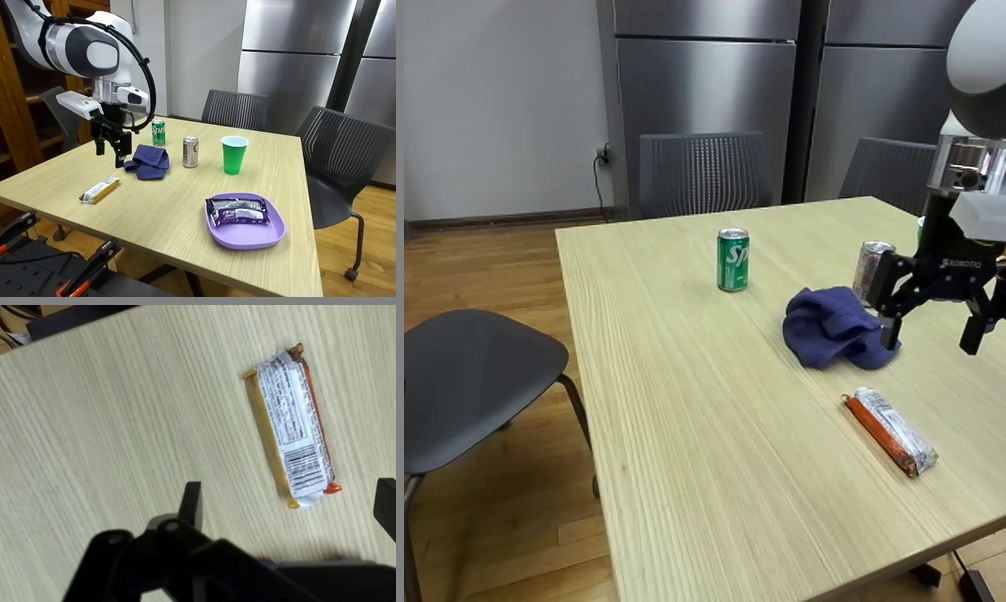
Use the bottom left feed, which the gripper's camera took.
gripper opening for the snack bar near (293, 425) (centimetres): 4.4
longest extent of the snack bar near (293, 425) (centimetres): 11.9
